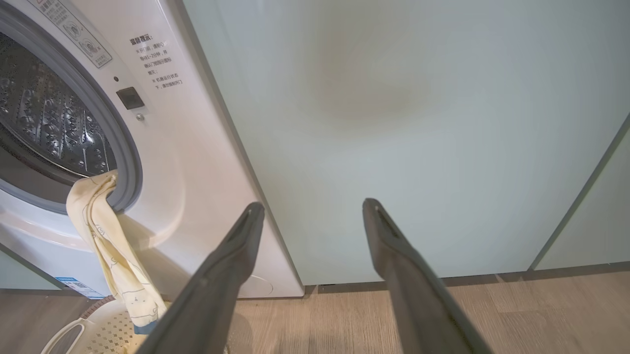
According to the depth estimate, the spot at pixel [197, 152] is 27.8 cm from the camera.
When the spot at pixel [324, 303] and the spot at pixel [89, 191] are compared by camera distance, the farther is the spot at pixel [324, 303].
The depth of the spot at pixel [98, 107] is 26.3 cm.
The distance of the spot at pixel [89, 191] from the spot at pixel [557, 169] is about 66.9 cm.
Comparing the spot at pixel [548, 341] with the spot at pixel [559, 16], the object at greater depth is the spot at pixel [548, 341].
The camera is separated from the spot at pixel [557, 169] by 27.7 cm.
